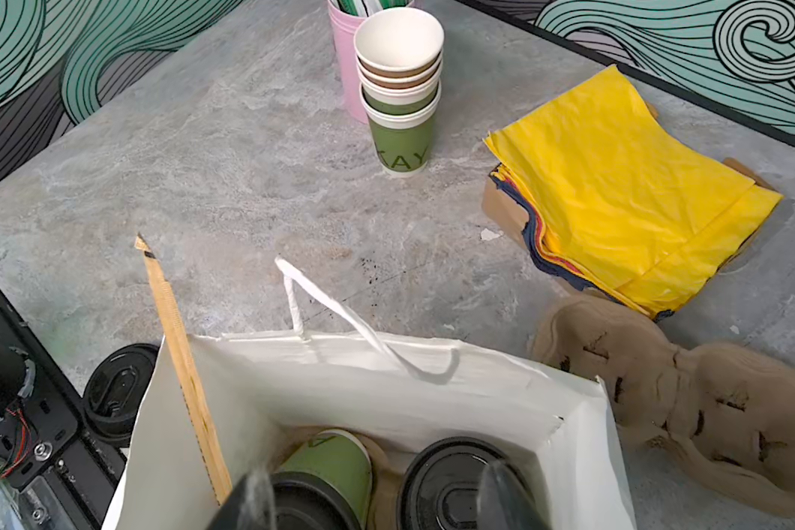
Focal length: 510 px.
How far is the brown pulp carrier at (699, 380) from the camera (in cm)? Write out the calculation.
Physical span ≈ 9.8 cm
Opposite edges: (668, 452), (716, 341)
Apparent span = sqrt((716 - 668)^2 + (452 - 341)^2) = 121 px
Distance = focal length * physical span / apparent span = 510 * 9.8 / 121 = 41.3 cm
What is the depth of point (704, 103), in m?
0.679
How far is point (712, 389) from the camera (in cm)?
42.6
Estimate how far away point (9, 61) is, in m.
0.677
